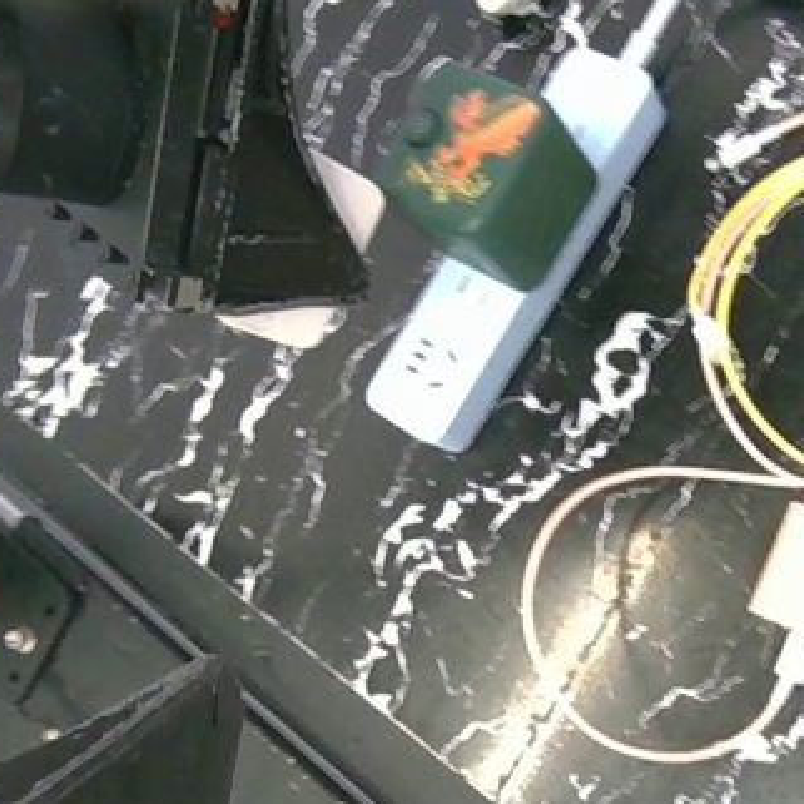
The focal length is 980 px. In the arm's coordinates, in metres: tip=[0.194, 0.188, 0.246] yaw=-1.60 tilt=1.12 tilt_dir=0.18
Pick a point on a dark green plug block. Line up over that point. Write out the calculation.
Dark green plug block: at (487, 169)
Where the gripper would land: (787, 719)
Gap right in the picture ≈ -0.076 m
Gap up in the picture ≈ 0.188 m
Picture right, in the arm's axes = (cos(yaw), sin(yaw)) = (cos(-1.60), sin(-1.60)) = (-0.029, -1.000)
Picture up, in the arm's axes = (-sin(yaw), cos(yaw)) = (1.000, -0.029)
Move = gap right * picture right + gap up * picture up = -0.076 * (-0.029, -1.000) + 0.188 * (1.000, -0.029) = (0.190, 0.071) m
Goal = tip + move = (0.194, 0.188) + (0.190, 0.071) = (0.384, 0.259) m
Distance to move = sqrt(0.190^2 + 0.071^2) = 0.203 m
Already lined up (within 0.02 m)? 0.203 >= 0.02, so no
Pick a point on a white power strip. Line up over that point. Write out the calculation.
White power strip: at (442, 376)
Where the gripper would land: (787, 719)
Gap right in the picture ≈ -0.127 m
Gap up in the picture ≈ 0.141 m
Picture right, in the arm's axes = (cos(yaw), sin(yaw)) = (cos(-1.60), sin(-1.60)) = (-0.029, -1.000)
Picture up, in the arm's axes = (-sin(yaw), cos(yaw)) = (1.000, -0.029)
Move = gap right * picture right + gap up * picture up = -0.127 * (-0.029, -1.000) + 0.141 * (1.000, -0.029) = (0.145, 0.123) m
Goal = tip + move = (0.194, 0.188) + (0.145, 0.123) = (0.339, 0.311) m
Distance to move = sqrt(0.145^2 + 0.123^2) = 0.190 m
Already lined up (within 0.02 m)? 0.190 >= 0.02, so no
